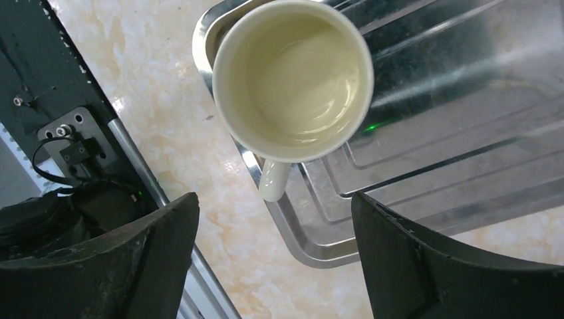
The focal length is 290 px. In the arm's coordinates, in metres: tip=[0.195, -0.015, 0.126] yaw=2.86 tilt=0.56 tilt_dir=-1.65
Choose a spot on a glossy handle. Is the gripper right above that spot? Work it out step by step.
Glossy handle: pixel (275, 175)
Going straight down, the gripper lands at: (284, 170)
Error right in the picture ≈ -0.006 m
Error up in the picture ≈ -0.004 m
Picture right, in the arm's axes = (cos(yaw), sin(yaw)) = (cos(2.86), sin(2.86)) = (-0.961, 0.278)
Picture up, in the arm's axes = (-sin(yaw), cos(yaw)) = (-0.278, -0.961)
Move = error right × picture right + error up × picture up = -0.006 × (-0.961, 0.278) + (-0.004) × (-0.278, -0.961) = (0.007, 0.002) m
Target = tip + move = (0.195, -0.015) + (0.007, 0.002) = (0.202, -0.013) m
Distance to move = √(0.007² + 0.002²) = 0.007 m
Lined up (within 0.02 m)? 0.007 < 0.02, so yes
